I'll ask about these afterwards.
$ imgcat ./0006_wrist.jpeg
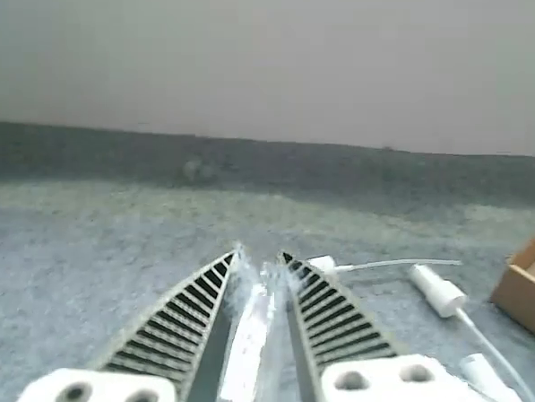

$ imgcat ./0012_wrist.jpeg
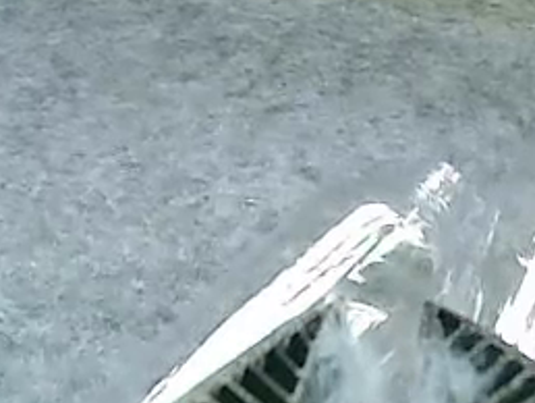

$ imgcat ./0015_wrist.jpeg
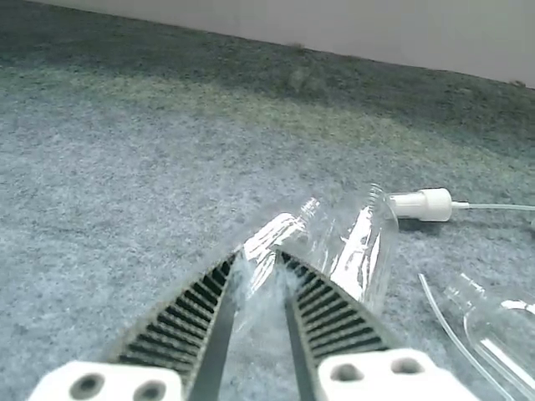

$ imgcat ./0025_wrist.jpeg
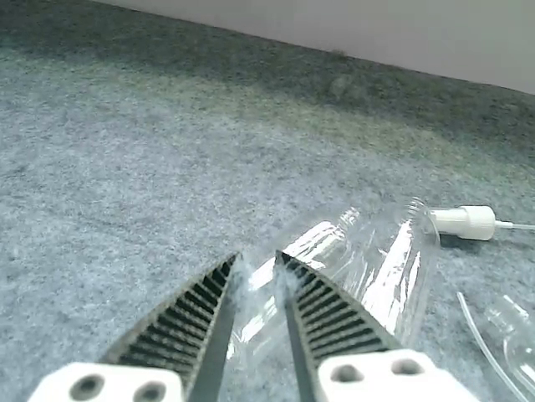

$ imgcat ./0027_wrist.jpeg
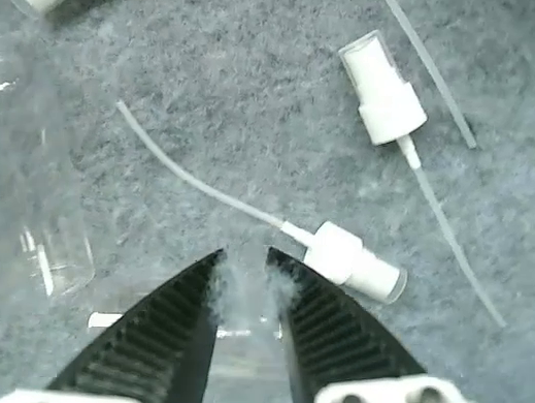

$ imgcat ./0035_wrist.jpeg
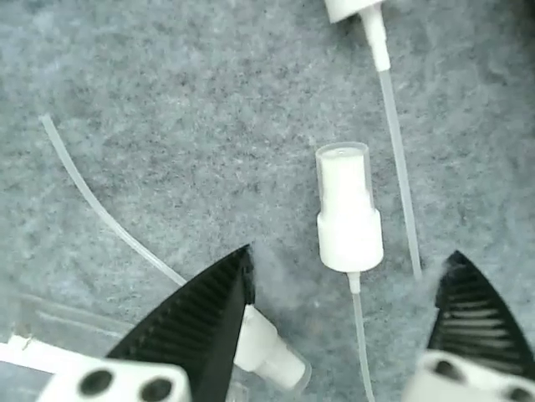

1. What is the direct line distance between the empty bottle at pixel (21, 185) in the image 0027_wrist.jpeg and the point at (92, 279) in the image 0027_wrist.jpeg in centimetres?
5.4 cm
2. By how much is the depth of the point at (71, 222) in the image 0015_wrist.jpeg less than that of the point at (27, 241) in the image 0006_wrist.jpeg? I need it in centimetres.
8.8 cm
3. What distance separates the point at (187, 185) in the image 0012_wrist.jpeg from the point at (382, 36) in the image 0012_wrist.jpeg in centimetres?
9.0 cm
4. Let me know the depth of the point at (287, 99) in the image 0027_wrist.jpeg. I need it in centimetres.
20.4 cm
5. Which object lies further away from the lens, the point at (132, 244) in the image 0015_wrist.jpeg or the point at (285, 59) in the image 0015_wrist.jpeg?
The point at (285, 59) in the image 0015_wrist.jpeg
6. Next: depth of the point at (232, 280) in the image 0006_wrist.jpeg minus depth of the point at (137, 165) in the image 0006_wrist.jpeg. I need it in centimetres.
-32.6 cm
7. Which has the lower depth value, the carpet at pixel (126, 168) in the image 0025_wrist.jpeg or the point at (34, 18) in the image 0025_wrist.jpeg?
The carpet at pixel (126, 168) in the image 0025_wrist.jpeg
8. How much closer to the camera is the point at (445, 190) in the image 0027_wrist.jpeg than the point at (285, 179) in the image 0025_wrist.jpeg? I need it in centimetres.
7.2 cm
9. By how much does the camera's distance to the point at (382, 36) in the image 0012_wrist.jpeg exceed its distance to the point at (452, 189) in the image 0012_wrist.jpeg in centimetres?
4.8 cm
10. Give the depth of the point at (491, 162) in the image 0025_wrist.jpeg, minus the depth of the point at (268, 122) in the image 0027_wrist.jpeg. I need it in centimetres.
11.7 cm
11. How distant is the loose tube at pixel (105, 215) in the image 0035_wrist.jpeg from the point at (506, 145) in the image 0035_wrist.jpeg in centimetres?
15.6 cm
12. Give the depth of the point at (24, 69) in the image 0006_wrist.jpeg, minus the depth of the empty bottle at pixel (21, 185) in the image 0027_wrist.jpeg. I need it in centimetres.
23.4 cm
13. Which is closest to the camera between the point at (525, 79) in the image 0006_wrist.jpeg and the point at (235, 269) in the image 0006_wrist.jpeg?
The point at (235, 269) in the image 0006_wrist.jpeg
